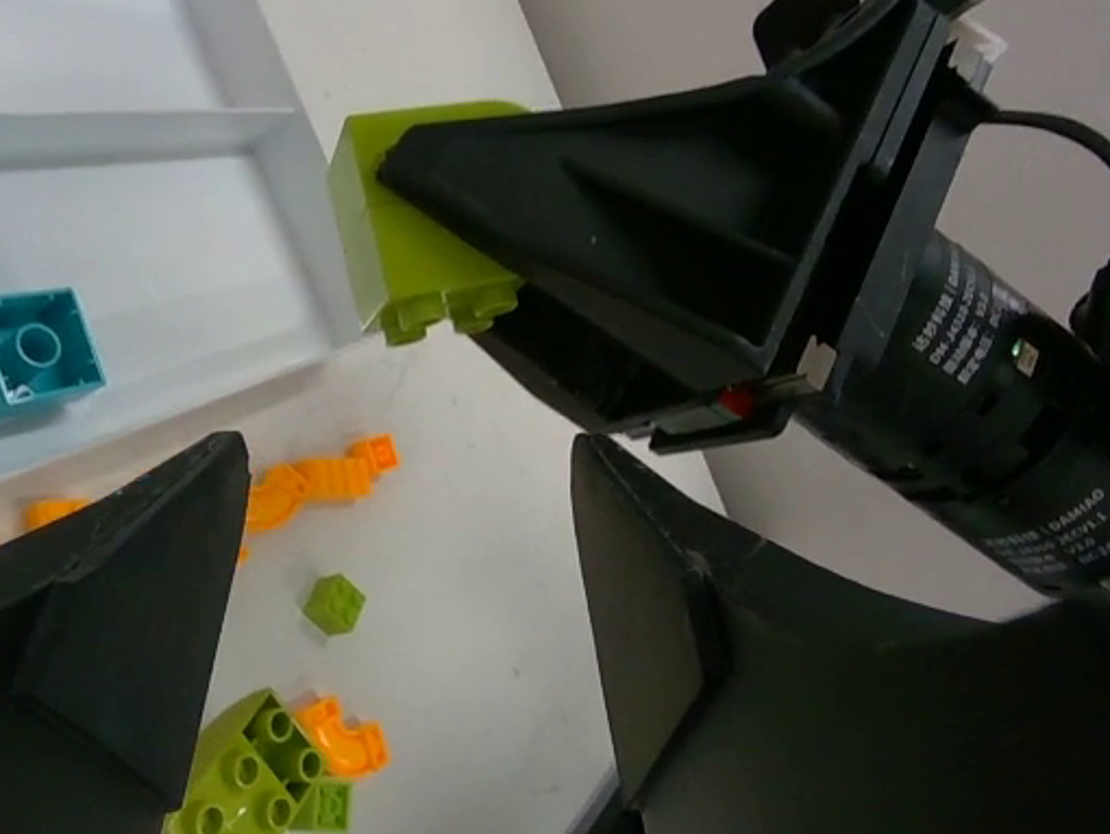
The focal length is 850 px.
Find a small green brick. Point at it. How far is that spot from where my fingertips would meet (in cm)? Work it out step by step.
Where the fingertips would meet: pixel (419, 451), depth ≈ 14.9 cm
Small green brick: pixel (334, 606), depth ≈ 31.1 cm
Forward = object depth - fingertip depth = 31.1 - 14.9 = 16.2 cm
Right of the fingertips ≈ -3.8 cm
Down from the fingertips ≈ 7.5 cm
Distance = √(forward² + right² + down²) = √(16.2² + (-3.8)² + 7.5²) = 18.3 cm
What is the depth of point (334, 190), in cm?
18.7
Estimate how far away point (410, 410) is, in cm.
40.3
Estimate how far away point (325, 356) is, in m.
0.361
